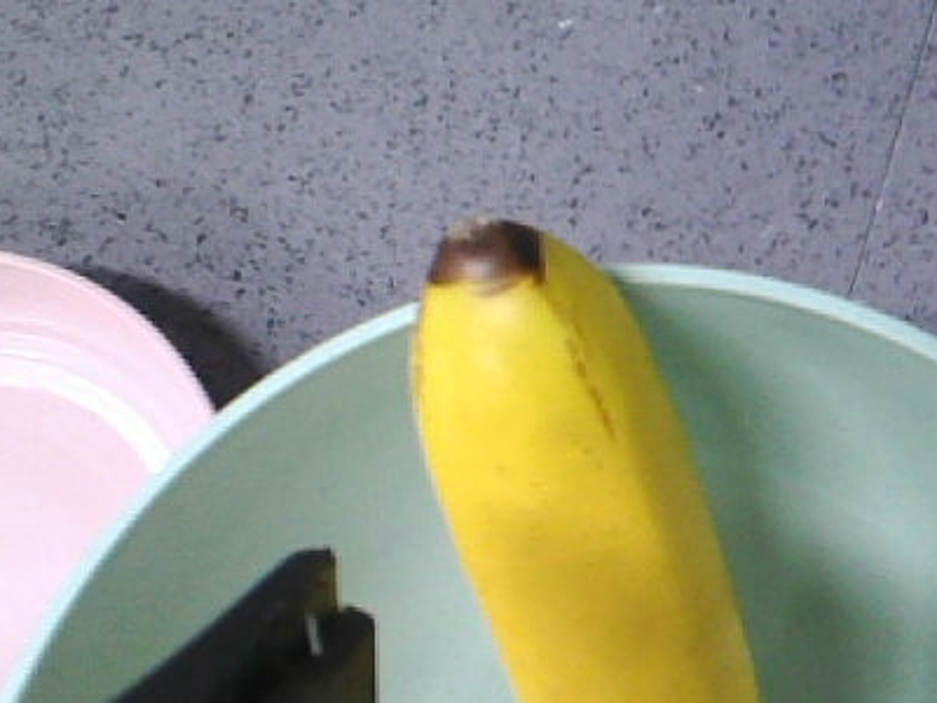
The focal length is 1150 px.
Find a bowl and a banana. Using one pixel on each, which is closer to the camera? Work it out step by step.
Bowl: pixel (853, 437), depth ≈ 20.3 cm
Banana: pixel (556, 444), depth ≈ 16.1 cm
Comparison: 16.1 < 20.3
Closer to the camera: banana
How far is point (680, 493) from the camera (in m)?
0.175
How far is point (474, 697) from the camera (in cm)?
24.6
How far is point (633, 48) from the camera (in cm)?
31.2
